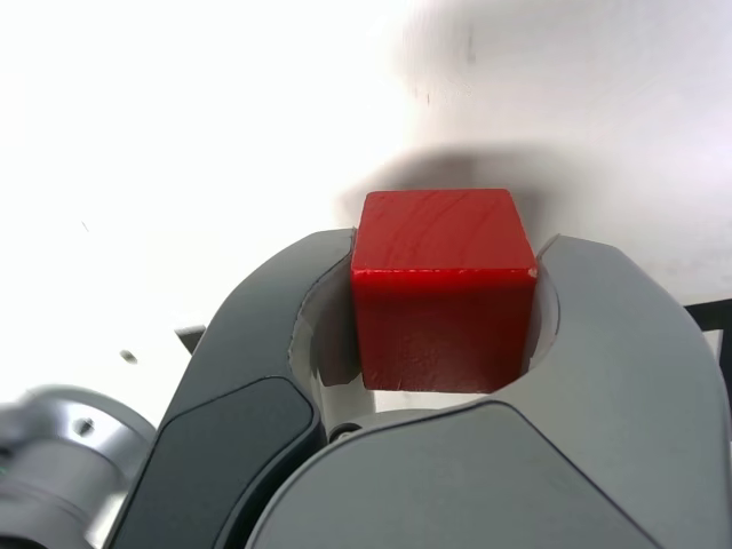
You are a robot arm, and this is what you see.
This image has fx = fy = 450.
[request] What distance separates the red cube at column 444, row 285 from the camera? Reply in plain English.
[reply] About 95 mm.
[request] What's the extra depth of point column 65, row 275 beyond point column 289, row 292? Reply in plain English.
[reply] Just about 137 mm.
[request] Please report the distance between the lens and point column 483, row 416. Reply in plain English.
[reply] Depth: 62 mm.
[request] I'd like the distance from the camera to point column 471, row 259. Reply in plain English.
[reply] Depth: 97 mm.
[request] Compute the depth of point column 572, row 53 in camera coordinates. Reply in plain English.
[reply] I'd say 152 mm.
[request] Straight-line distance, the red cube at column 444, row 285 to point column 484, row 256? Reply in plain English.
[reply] They're about 11 mm apart.
